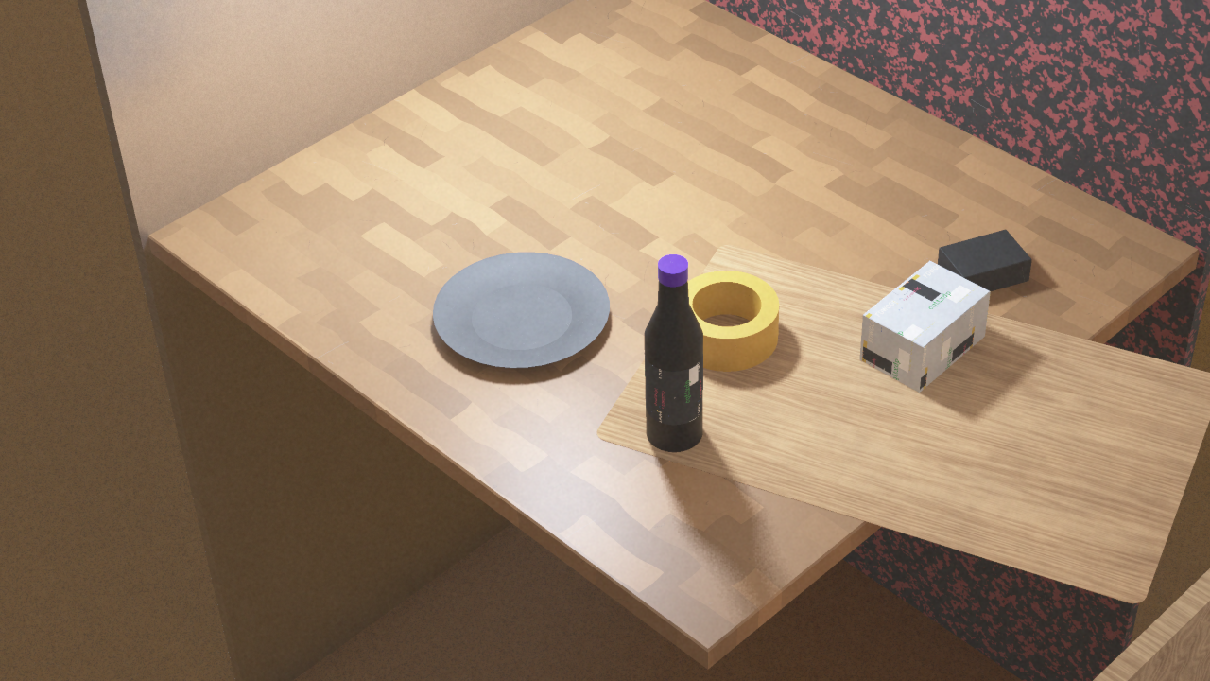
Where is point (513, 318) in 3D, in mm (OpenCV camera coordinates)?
(-103, -25, 2317)

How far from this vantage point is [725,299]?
2.302m

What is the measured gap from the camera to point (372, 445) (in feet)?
9.706

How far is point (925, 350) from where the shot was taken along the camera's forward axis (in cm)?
217.5

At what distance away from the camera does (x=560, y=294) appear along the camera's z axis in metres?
2.346

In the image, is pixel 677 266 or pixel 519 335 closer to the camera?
pixel 677 266

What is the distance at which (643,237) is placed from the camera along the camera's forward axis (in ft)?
7.955

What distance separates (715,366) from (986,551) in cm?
37.6

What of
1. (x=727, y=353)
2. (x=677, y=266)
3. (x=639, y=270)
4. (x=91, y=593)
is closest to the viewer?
(x=677, y=266)

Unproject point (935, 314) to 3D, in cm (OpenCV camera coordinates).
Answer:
(35.4, -2.8, 220.6)

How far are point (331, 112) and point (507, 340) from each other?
469 millimetres

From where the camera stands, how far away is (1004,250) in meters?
2.337

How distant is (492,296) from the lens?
7.698 feet

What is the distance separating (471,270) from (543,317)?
111 millimetres

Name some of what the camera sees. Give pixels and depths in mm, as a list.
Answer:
- box (924, 325): 2193 mm

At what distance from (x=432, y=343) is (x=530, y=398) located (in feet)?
0.478

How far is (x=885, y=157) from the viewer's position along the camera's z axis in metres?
2.529

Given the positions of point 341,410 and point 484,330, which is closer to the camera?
point 484,330
